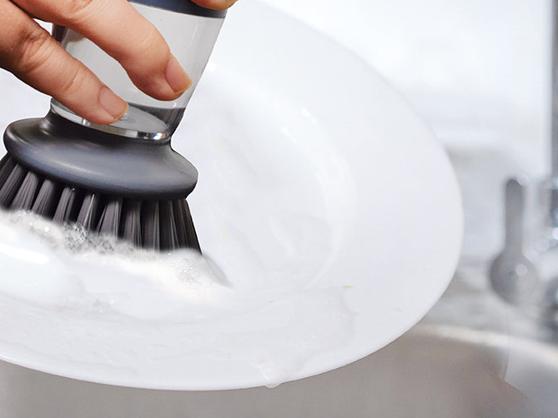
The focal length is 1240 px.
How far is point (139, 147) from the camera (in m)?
0.405
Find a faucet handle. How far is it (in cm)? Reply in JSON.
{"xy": [514, 252], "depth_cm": 63.1}
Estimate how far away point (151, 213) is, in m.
0.413
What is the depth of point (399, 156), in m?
0.468
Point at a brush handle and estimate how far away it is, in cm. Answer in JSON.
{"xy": [167, 19], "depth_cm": 38.5}
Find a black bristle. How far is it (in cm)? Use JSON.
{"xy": [92, 208], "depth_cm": 40.4}
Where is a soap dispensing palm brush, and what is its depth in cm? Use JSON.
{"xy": [124, 148], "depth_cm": 40.2}
